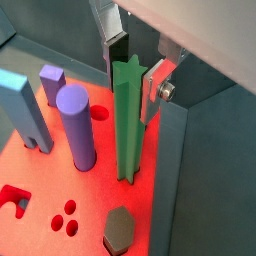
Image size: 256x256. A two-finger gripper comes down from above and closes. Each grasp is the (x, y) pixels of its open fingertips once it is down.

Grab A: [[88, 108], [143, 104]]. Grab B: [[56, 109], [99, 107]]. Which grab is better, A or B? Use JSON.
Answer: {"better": "B", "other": "finger_hits_object"}

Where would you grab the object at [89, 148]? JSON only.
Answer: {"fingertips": [[53, 130], [100, 115]]}

